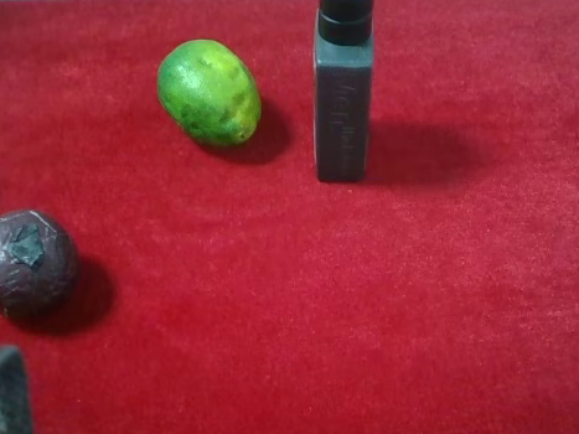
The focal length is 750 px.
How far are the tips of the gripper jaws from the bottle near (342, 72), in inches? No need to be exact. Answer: about 13 in
